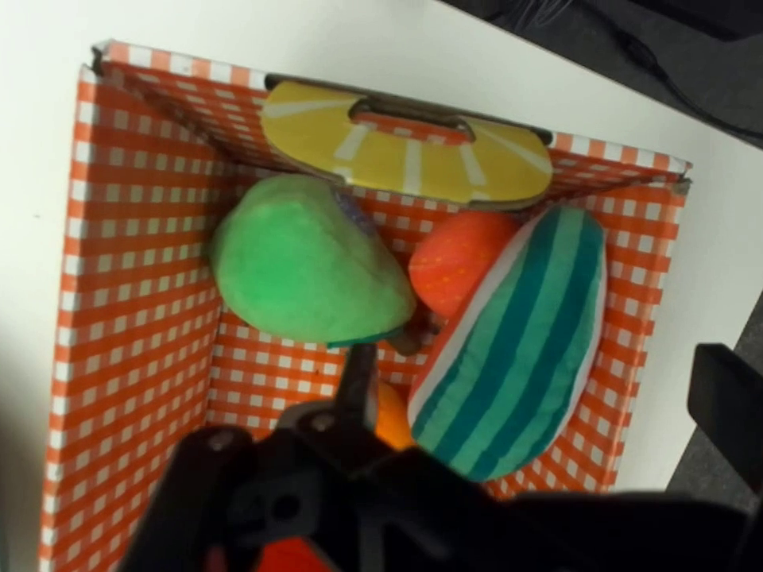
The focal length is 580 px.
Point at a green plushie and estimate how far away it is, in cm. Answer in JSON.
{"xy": [309, 275], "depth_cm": 20.8}
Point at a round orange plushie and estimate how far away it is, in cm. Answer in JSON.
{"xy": [458, 251], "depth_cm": 22.4}
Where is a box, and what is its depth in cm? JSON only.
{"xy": [168, 368], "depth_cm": 23.0}
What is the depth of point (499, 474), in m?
0.22
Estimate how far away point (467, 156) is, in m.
0.16
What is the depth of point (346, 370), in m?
0.14
